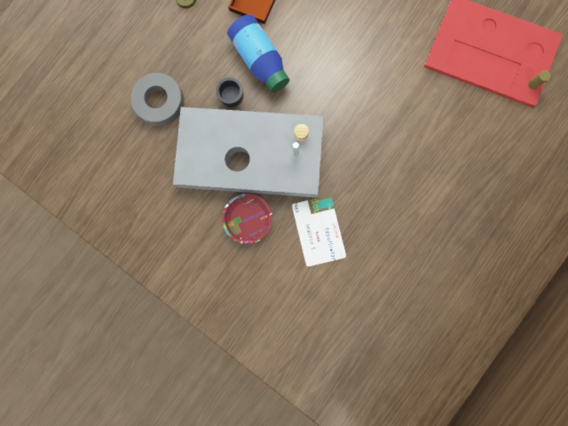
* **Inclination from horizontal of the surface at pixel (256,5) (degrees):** 0 deg
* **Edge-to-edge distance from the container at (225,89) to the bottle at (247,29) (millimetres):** 21 mm
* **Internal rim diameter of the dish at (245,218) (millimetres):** 60 mm
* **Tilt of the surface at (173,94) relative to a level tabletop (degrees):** 0 deg
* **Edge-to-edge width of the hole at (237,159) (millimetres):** 33 mm
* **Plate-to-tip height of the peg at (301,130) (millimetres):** 16 mm
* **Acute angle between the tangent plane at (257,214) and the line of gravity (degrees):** 90 deg
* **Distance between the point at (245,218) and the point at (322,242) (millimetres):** 108 mm
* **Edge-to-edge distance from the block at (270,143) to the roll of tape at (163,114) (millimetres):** 6 mm
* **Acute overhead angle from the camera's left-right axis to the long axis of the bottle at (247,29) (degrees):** 57 deg
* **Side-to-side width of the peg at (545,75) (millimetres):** 14 mm
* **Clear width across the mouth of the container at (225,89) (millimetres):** 29 mm
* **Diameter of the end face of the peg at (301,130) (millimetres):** 18 mm
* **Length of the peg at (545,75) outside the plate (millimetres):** 31 mm
